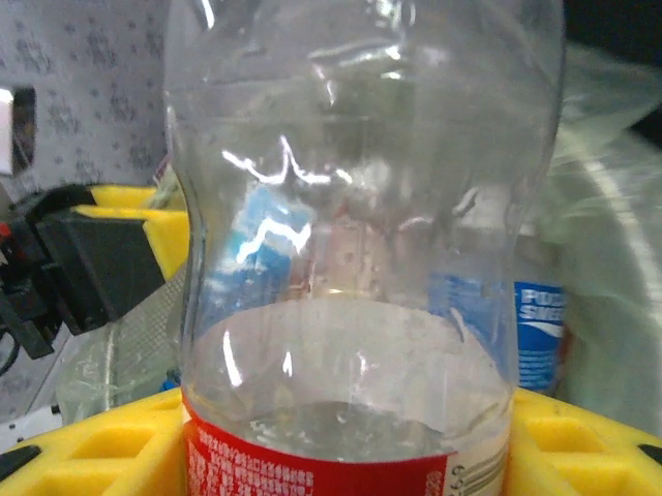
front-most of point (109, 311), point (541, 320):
Point (541, 320).
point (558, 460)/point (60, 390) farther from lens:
Point (60, 390).
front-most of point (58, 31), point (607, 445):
Point (607, 445).
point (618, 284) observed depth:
13.2 centimeters.
